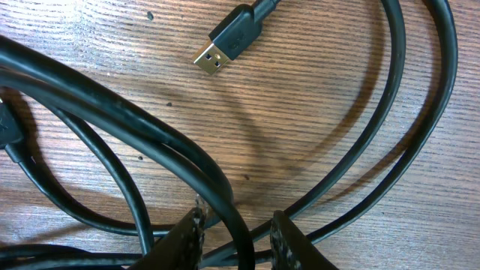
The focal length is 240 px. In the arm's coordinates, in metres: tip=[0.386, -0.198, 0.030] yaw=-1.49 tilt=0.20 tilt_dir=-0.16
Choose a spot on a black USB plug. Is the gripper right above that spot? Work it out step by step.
Black USB plug: at (237, 31)
Where the gripper would land: (238, 221)
Error right in the image ≈ 0.000 m
Error up in the image ≈ 0.073 m
Image right, in the arm's axes = (cos(yaw), sin(yaw)) = (cos(-1.49), sin(-1.49)) = (0.081, -0.997)
Image up, in the arm's axes = (-sin(yaw), cos(yaw)) = (0.997, 0.081)
Move = error right × image right + error up × image up = 0.000 × (0.081, -0.997) + 0.073 × (0.997, 0.081) = (0.073, 0.006) m
Target = tip + move = (0.386, -0.198) + (0.073, 0.006) = (0.459, -0.192) m
Length of the move = √(0.073² + 0.006²) = 0.073 m
Lined up (within 0.02 m)? 0.073 ≥ 0.02, so no
